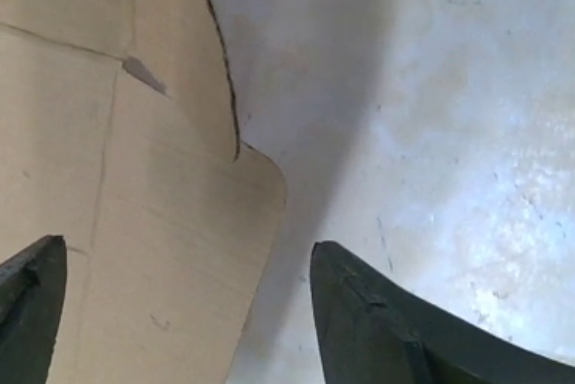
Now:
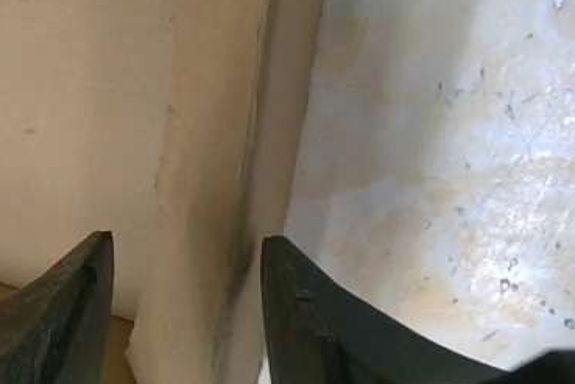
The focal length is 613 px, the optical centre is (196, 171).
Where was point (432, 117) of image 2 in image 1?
[297, 365]
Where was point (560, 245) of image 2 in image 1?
out of view
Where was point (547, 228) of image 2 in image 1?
out of view
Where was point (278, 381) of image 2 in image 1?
on the gripper
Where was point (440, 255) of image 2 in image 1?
out of view
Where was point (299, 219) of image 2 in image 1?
out of view
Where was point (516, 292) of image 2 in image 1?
out of view
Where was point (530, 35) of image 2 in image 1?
hidden
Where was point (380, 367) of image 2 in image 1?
on the gripper
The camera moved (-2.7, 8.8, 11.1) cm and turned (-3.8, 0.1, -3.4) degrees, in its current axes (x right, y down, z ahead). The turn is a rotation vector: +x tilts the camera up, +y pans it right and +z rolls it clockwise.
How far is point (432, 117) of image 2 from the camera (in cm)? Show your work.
Same point in image 1: (297, 365)
Lens distortion: small
Corrected for the turn = (297, 365) rotated by (3.8, -0.1, 3.4) degrees = (284, 327)
Shift in y = 327 - 117 = 210 px
Pixels from centre = 327 - 171 = 156 px
Depth = (focal length * move down - pixels from centre * move ahead) / shift = (613 * 8.8 - 156 * 11.1) / 210 = (5394.4 - 1731.6) / 210 = 3662.8 / 210 = 17.4 cm
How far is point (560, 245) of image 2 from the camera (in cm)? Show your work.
Same point in image 1: out of view, so can't triangulate
Depth ≈ 17.4 cm
